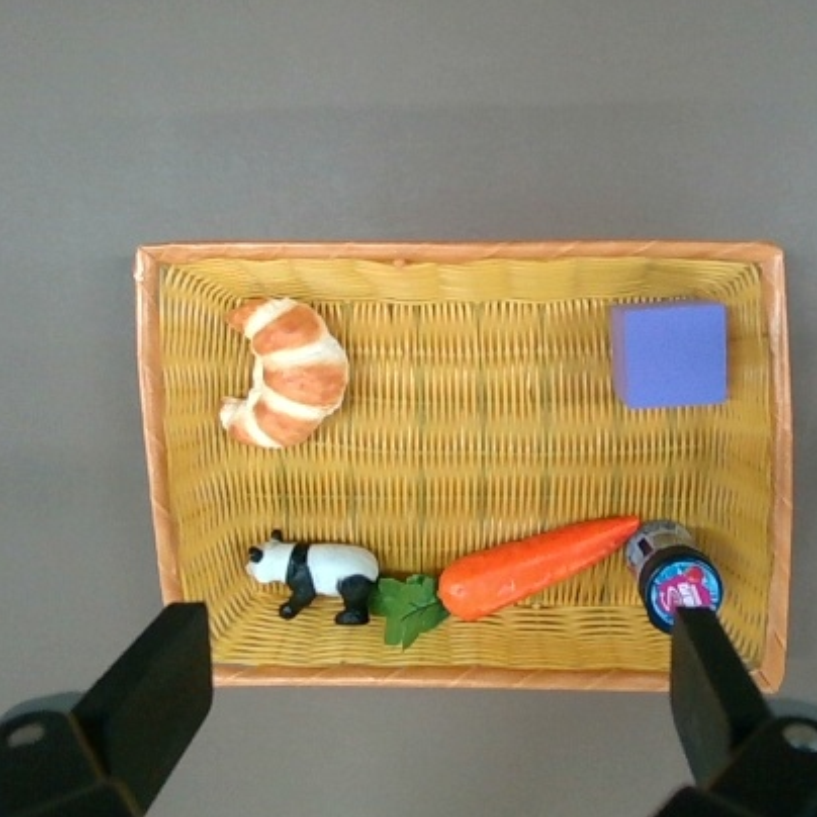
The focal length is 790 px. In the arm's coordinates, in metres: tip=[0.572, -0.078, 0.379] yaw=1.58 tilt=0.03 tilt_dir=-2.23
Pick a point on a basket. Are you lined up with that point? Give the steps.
Basket: pixel (480, 429)
Going straight down, the gripper lands at: (486, 407)
Error right in the picture ≈ -0.005 m
Error up in the picture ≈ -0.016 m
Picture right, in the arm's axes = (cos(yaw), sin(yaw)) = (cos(1.58), sin(1.58)) = (-0.009, 1.000)
Picture up, in the arm's axes = (-sin(yaw), cos(yaw)) = (-1.000, -0.009)
Move = error right × picture right + error up × picture up = -0.005 × (-0.009, 1.000) + (-0.016) × (-1.000, -0.009) = (0.016, -0.005) m
Goal = tip + move = (0.572, -0.078) + (0.016, -0.005) = (0.588, -0.083) m
Distance to move = √(0.016² + (-0.005)²) = 0.017 m
Lined up (within 0.02 m)? 0.017 < 0.02, so yes
